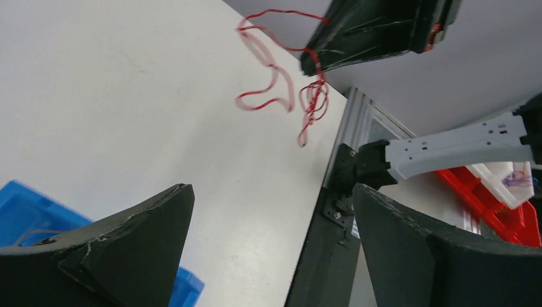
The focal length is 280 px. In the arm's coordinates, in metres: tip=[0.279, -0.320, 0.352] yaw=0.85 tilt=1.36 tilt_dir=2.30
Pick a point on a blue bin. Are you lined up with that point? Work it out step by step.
Blue bin: at (38, 210)
Where the gripper would land if it went straight down: (166, 252)
Gap right in the picture ≈ -0.146 m
Gap up in the picture ≈ 0.022 m
Picture right, in the arm's axes = (cos(yaw), sin(yaw)) = (cos(0.85), sin(0.85)) = (0.660, 0.751)
Picture up, in the arm's axes = (-sin(yaw), cos(yaw)) = (-0.751, 0.660)
Move = gap right × picture right + gap up × picture up = -0.146 × (0.660, 0.751) + 0.022 × (-0.751, 0.660) = (-0.113, -0.095) m
New position = tip + move = (0.279, -0.320) + (-0.113, -0.095) = (0.166, -0.415) m
Distance to move = √((-0.113)² + (-0.095)²) = 0.148 m
Lined up (within 0.02 m)? 0.148 ≥ 0.02, so no
